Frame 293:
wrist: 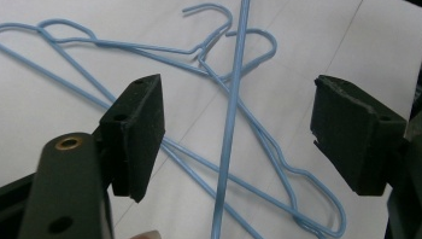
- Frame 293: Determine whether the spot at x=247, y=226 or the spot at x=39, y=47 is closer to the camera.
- the spot at x=247, y=226
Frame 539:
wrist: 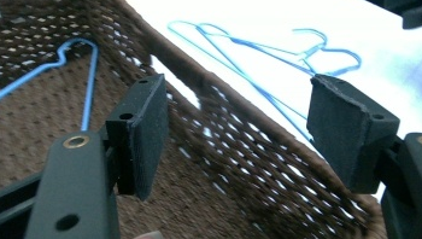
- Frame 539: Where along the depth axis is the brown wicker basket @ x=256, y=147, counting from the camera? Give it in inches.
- approximately 7.5 inches
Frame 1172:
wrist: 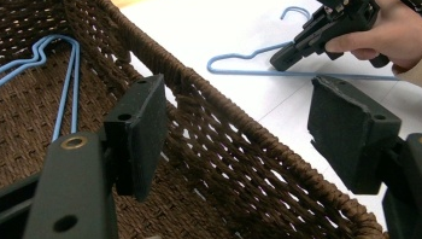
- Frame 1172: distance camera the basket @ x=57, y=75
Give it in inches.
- approximately 12.3 inches
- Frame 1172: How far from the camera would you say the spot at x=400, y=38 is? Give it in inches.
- approximately 11.2 inches
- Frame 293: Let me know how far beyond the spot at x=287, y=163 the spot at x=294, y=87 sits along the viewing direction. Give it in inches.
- approximately 1.8 inches
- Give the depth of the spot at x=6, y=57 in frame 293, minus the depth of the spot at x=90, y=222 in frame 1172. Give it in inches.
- 8.7 inches
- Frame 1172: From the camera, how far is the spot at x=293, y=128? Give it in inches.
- approximately 12.3 inches
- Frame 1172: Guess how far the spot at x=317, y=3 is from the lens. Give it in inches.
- approximately 21.1 inches
